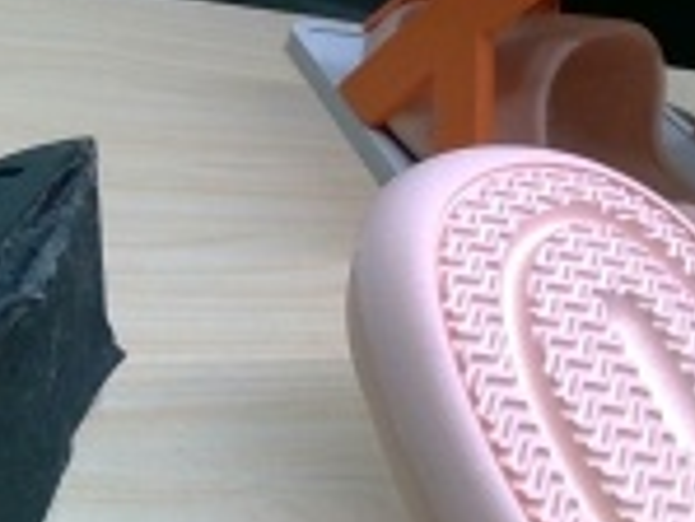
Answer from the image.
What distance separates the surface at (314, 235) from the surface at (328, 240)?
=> 0.6 cm
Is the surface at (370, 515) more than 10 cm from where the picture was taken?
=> yep
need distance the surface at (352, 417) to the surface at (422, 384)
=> 12.8 cm
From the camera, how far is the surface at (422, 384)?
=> 19.0 cm
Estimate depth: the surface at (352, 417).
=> 31.5 cm
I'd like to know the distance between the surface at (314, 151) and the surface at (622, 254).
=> 24.1 cm
